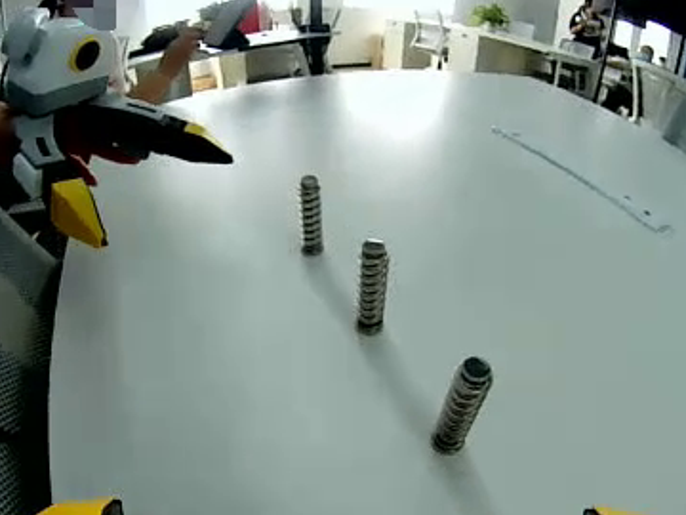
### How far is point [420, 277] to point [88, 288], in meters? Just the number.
0.251

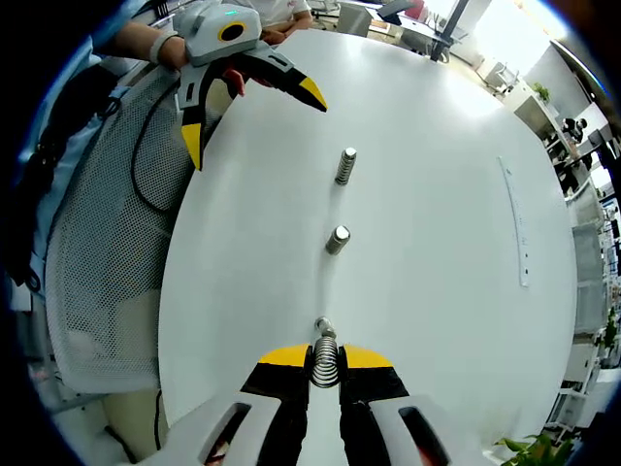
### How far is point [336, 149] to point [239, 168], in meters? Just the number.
0.132

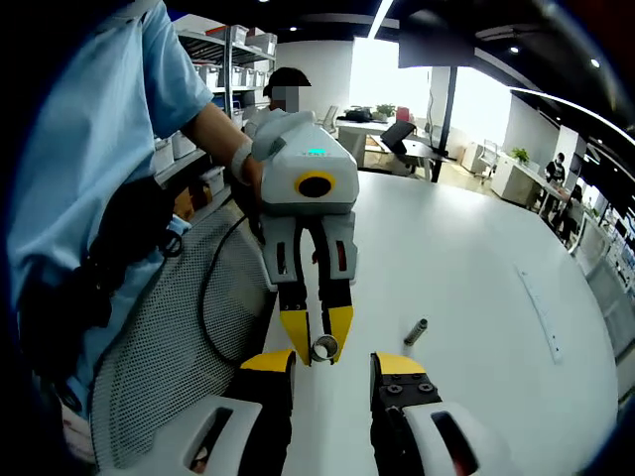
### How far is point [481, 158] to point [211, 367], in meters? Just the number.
4.703

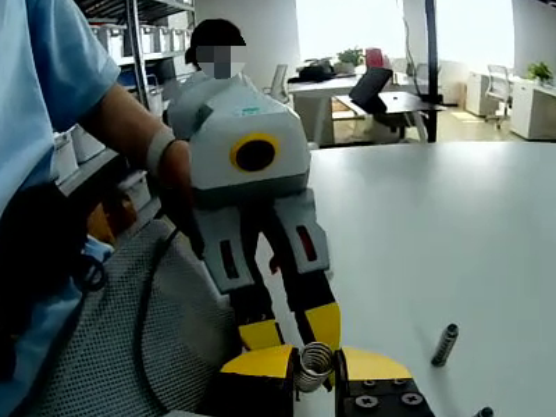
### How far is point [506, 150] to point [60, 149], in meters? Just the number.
1.693

